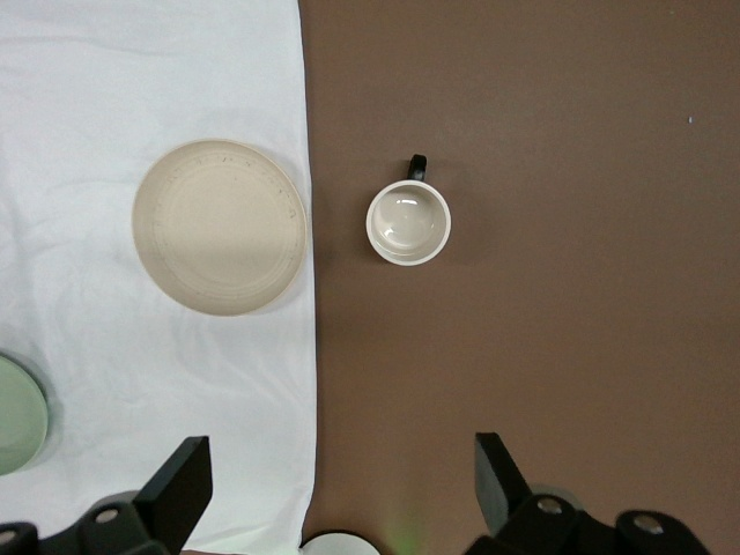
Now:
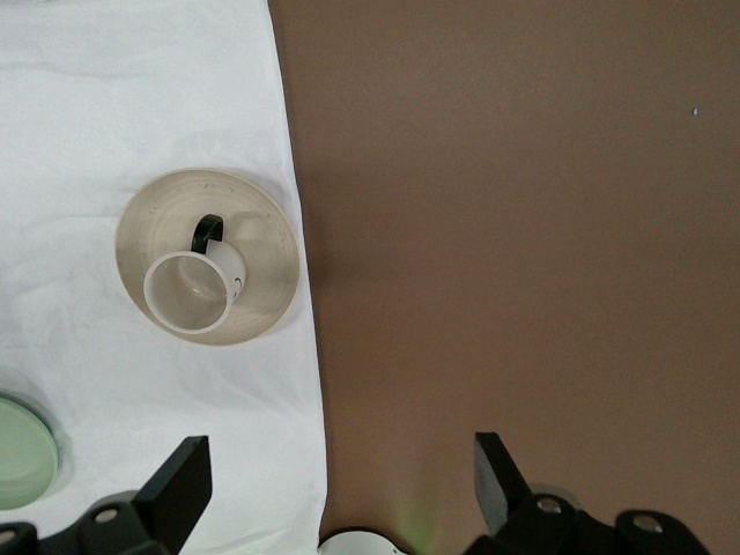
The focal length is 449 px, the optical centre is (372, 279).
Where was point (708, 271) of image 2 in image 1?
[708, 277]
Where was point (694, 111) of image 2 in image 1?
[689, 119]
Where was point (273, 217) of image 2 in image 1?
[284, 194]
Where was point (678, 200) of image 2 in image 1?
[677, 204]
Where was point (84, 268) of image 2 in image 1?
[100, 233]
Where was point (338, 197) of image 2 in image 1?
[347, 179]
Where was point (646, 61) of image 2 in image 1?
[645, 69]
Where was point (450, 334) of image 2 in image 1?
[448, 325]
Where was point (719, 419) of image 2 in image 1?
[723, 437]
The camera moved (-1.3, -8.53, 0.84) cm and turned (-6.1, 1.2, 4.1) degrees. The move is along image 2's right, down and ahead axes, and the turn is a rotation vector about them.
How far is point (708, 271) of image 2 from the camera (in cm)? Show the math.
Same point in image 1: (708, 277)
Lens distortion: small
With the camera's turn undone = (708, 277) rotated by (6.1, -1.2, -4.1) degrees = (694, 206)
Disparity in y = 206 − 271 = -65 px
Pixels from centre = 206 − 279 = -73 px
Depth = (focal length × move down − pixels from centre × move ahead) ÷ disparity = (449 × (-8.53) − (-73) × 0.84) ÷ (-65) = (-3829.97 − (-61.32)) ÷ (-65) = -3768.65 ÷ (-65) = 58.0 cm
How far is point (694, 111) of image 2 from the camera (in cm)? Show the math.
Same point in image 1: (689, 119)
Lens distortion: small
With the camera's turn undone = (689, 119) rotated by (6.1, -1.2, -4.1) degrees = (675, 42)
Disparity in y = 42 − 111 = -69 px
Pixels from centre = 42 − 279 = -237 px
Depth = (focal length × move down − pixels from centre × move ahead) ÷ disparity = (449 × (-8.53) − (-237) × 0.84) ÷ (-69) = (-3829.97 − (-199.08)) ÷ (-69) = -3630.89 ÷ (-69) = 52.6 cm
